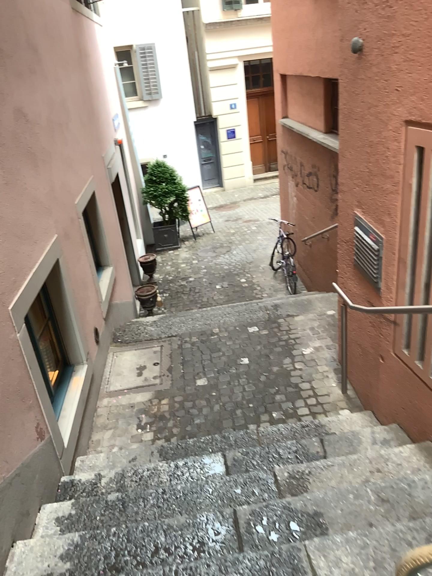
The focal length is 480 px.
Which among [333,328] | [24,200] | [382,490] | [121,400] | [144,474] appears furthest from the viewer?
[333,328]

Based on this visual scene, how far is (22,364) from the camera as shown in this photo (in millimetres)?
2543

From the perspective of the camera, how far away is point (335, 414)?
134 inches

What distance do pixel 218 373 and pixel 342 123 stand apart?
231cm

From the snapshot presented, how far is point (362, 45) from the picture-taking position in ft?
8.82

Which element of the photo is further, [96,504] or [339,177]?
[339,177]

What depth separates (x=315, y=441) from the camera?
292cm

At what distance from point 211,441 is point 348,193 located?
6.23 feet

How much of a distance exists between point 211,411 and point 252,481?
1.25 m

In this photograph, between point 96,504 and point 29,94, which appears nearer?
point 96,504

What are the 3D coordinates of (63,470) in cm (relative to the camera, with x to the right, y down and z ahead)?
(-95, 117, 300)

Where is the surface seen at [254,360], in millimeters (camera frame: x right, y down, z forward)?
(361, 721, 4430)

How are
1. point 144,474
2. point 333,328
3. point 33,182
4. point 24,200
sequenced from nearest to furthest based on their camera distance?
1. point 144,474
2. point 24,200
3. point 33,182
4. point 333,328

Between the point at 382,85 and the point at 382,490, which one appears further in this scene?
the point at 382,85

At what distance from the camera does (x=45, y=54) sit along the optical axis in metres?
4.08

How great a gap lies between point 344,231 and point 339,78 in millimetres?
1016

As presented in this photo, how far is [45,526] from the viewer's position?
7.50 feet

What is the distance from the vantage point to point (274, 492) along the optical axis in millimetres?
2309

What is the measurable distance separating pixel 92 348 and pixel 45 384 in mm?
1044

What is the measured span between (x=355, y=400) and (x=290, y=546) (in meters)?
1.91

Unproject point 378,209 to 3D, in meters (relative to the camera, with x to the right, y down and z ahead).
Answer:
(0.94, -0.42, 2.77)

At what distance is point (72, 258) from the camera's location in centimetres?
400

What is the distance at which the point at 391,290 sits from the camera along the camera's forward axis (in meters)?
2.74
